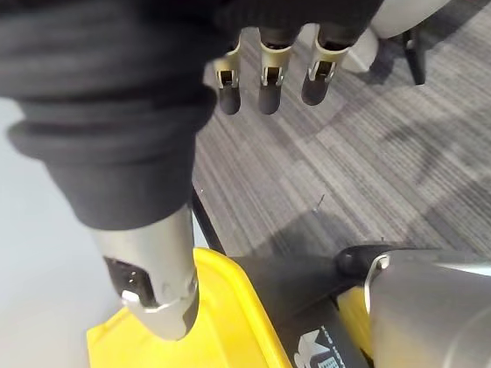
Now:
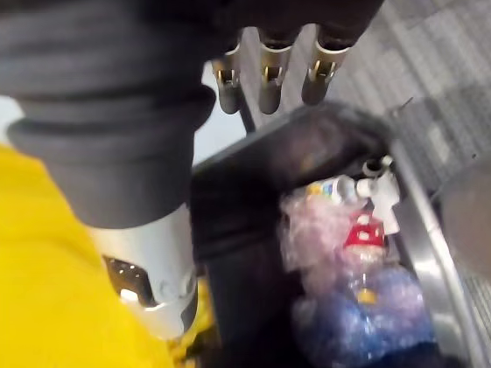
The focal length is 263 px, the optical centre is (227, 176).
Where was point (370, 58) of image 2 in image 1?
[286, 166]
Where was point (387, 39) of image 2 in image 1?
[293, 152]
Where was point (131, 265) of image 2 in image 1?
on the gripper
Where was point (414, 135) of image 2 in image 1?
[333, 227]
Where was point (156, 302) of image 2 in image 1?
on the gripper
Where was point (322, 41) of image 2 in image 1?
on the gripper
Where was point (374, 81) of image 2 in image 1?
[293, 185]
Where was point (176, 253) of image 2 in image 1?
on the gripper
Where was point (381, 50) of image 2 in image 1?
[291, 160]
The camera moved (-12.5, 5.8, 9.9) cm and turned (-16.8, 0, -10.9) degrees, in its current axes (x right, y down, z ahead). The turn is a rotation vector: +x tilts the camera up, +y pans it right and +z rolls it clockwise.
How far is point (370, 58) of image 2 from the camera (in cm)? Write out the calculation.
In image 1: (286, 166)
Lens distortion: small
Without the rotation = (286, 166) rotated by (16.8, 0, 10.9) degrees = (297, 98)
Disparity in x = 297 − 370 = -73 px
Pixels from centre = 297 − 227 = 70 px
Depth = (focal length × move right − pixels from centre × move ahead) / disparity = (263 × (-12.5) − 70 × 9.9) / (-73) = (-3287.5 − 693) / (-73) = -3980.5 / (-73) = 54.5 cm
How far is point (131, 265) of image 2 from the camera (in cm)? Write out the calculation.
In image 1: it moves with the camera, so can't triangulate
Estimated depth ≈ 6.6 cm
